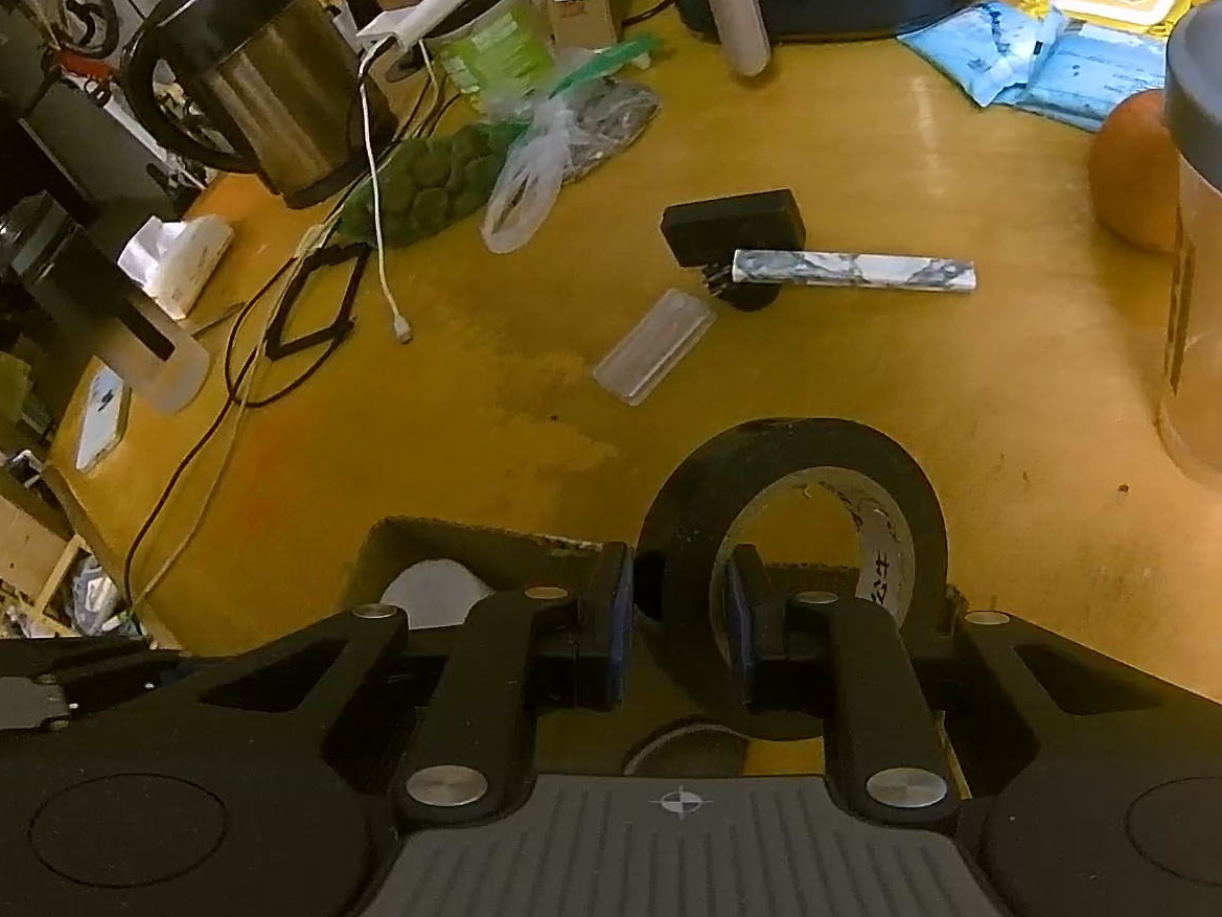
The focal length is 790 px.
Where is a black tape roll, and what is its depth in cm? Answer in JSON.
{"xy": [793, 473], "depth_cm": 13.8}
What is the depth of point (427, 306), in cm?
52.8
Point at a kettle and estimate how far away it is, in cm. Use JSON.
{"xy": [254, 63], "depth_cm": 62.3}
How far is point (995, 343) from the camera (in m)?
0.342
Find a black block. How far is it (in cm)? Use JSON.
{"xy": [738, 223], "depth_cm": 38.0}
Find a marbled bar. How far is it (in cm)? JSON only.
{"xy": [858, 268], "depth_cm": 37.1}
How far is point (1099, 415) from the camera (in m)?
0.300
